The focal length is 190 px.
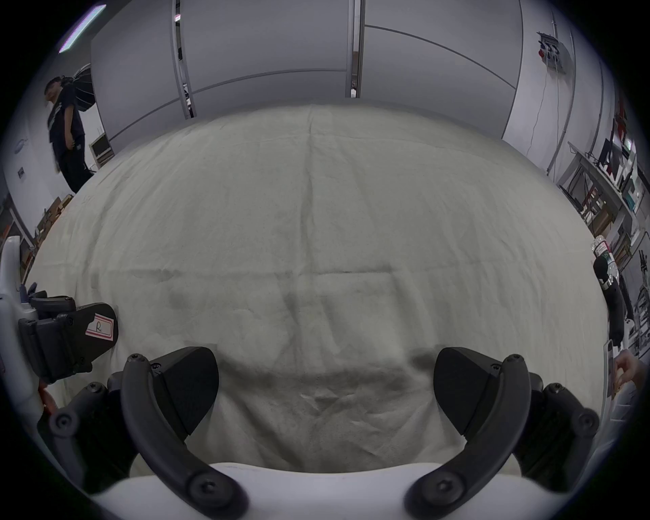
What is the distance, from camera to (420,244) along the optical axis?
0.12m

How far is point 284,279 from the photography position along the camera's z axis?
10.0 centimetres

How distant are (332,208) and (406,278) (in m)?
0.07

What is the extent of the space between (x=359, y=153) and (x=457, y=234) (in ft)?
0.44

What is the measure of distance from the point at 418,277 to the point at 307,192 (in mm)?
101

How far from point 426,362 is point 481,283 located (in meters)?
0.07

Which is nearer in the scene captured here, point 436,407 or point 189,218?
point 436,407

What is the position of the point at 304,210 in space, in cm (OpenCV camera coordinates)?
(-1.4, -3.5, 13.0)

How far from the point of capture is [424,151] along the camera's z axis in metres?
0.21

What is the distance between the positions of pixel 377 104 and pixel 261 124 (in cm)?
42.8

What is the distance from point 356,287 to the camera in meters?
0.10

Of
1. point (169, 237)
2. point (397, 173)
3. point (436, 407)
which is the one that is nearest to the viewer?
point (436, 407)

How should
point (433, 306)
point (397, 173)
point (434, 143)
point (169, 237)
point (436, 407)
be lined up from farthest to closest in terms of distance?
point (434, 143) → point (397, 173) → point (169, 237) → point (433, 306) → point (436, 407)

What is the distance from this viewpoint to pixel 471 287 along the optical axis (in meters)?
0.10

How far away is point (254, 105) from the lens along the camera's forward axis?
473mm

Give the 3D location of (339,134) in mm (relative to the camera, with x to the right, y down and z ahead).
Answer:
(20, -171, 226)

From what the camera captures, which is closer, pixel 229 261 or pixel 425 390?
pixel 425 390

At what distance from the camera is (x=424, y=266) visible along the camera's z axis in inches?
4.18

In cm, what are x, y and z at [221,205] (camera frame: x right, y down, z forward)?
(-8.2, -4.4, 13.5)

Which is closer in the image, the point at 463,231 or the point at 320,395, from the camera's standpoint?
the point at 320,395

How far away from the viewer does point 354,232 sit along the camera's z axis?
0.12 meters

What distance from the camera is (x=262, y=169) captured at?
167 mm
